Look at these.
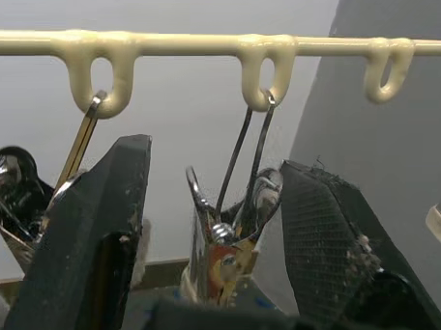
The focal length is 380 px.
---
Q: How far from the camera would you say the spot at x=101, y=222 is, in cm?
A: 6.6 centimetres
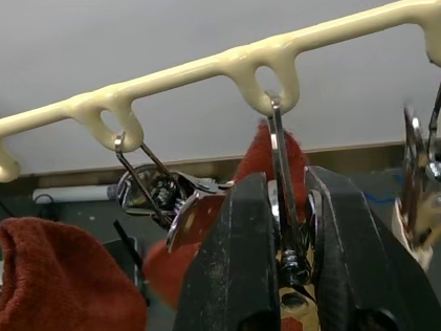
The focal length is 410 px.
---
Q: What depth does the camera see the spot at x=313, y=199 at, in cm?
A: 8.6 centimetres
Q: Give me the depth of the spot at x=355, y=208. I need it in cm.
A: 7.7 centimetres
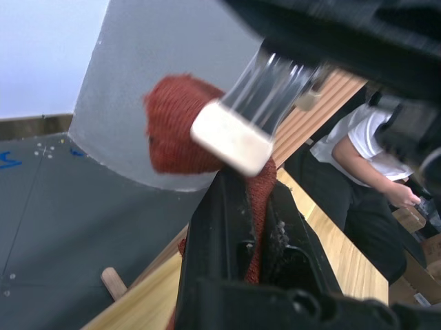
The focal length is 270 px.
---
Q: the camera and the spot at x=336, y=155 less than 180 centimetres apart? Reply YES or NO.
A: YES
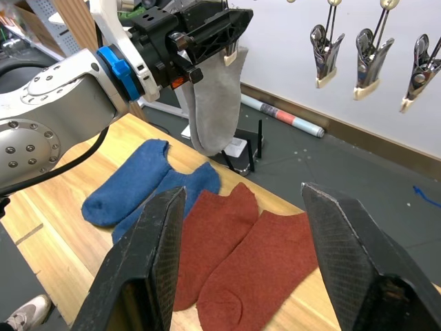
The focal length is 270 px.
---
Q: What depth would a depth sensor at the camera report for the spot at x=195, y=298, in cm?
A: 31.1 centimetres
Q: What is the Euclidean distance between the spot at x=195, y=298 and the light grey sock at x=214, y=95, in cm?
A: 24.8 centimetres
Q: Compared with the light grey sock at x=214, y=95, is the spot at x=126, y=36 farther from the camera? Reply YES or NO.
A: NO
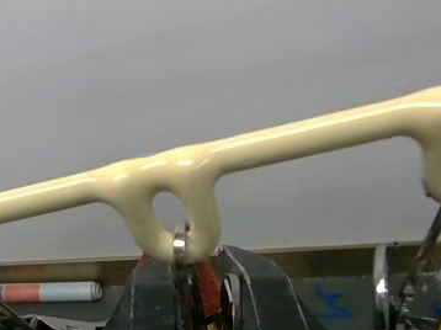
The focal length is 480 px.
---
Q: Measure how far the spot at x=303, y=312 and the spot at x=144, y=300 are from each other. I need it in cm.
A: 2.5 centimetres
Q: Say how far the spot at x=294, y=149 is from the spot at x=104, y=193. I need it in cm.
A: 3.1 centimetres
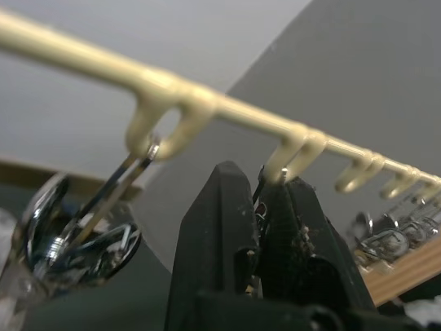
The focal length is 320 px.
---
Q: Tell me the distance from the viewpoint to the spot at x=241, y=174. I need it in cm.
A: 8.6 centimetres
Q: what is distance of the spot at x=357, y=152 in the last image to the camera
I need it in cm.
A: 10.8 centimetres
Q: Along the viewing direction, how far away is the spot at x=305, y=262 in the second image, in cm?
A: 8.7 centimetres
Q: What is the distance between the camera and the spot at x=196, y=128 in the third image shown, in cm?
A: 6.7 centimetres
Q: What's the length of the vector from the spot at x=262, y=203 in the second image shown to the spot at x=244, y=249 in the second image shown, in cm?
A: 1.2 centimetres
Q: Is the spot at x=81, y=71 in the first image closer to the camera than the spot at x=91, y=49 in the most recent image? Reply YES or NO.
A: NO
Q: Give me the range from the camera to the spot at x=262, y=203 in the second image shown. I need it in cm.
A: 7.9 centimetres
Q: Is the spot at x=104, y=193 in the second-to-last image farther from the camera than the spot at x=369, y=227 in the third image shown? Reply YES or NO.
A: NO
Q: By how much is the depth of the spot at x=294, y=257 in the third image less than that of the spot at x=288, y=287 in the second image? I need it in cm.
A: 2.4 centimetres
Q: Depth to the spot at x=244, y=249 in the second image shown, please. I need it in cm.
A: 7.0 centimetres
